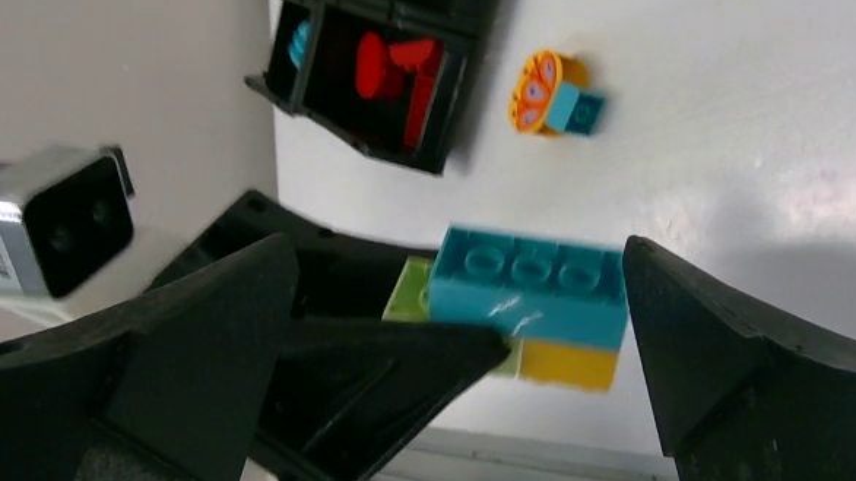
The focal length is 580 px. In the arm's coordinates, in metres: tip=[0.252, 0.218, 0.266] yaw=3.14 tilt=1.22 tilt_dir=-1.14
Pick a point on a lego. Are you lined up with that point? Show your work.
Lego: at (536, 290)
Where the gripper would land, going straight down: (619, 254)
Error right in the image: about -0.011 m
Error up in the image: about -0.012 m
Image right, in the arm's axes = (cos(yaw), sin(yaw)) = (cos(3.14), sin(3.14)) = (-1.000, 0.002)
Image up, in the arm's axes = (-sin(yaw), cos(yaw)) = (-0.002, -1.000)
Move = error right * image right + error up * image up = -0.011 * (-1.000, 0.002) + (-0.012) * (-0.002, -1.000) = (0.011, 0.012) m
Goal = tip + move = (0.252, 0.218) + (0.011, 0.012) = (0.263, 0.230) m
Length of the move = sqrt(0.011^2 + 0.012^2) = 0.016 m
Lined up (within 0.02 m)? 0.016 < 0.02, so yes
